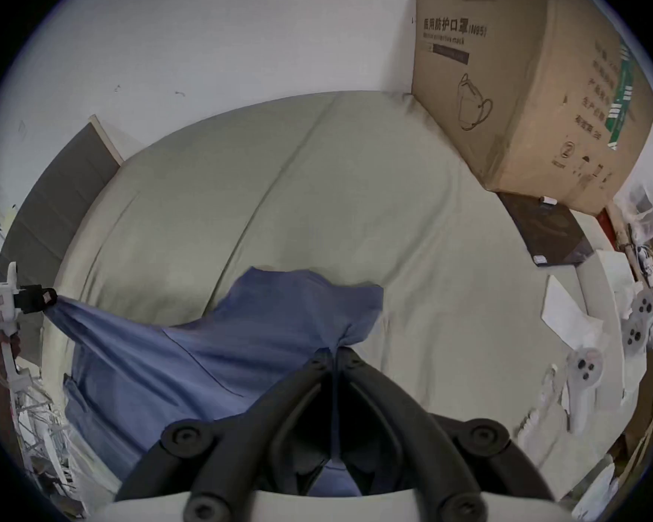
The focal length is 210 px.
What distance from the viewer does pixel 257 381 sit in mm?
174

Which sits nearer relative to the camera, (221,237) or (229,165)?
(221,237)

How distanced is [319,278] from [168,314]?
8.78 inches

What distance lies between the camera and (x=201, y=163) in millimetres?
440

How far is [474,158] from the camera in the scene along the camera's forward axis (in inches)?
12.75

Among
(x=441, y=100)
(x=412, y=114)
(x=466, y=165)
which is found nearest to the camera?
(x=466, y=165)

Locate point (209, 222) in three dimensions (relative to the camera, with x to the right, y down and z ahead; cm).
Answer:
(-19.7, -6.5, 32.0)

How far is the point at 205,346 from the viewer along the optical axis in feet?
0.638

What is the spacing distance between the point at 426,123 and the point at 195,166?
60.4 cm

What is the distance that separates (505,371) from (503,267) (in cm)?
13.9

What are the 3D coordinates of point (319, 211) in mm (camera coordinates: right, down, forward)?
(-11, -72, 301)

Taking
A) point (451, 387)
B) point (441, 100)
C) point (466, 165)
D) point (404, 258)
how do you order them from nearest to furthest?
point (451, 387) < point (404, 258) < point (466, 165) < point (441, 100)

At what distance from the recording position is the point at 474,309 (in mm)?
205

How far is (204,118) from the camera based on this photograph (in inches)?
26.89

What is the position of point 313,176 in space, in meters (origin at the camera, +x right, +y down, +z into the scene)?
(-0.022, -0.144, 0.343)

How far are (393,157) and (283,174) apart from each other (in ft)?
0.679

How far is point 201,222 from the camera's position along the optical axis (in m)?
0.322

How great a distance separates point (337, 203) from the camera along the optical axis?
1.000 ft

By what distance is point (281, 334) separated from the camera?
188 mm

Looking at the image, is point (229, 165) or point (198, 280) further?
point (229, 165)

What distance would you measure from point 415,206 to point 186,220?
1.287ft

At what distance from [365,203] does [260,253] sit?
0.165 metres
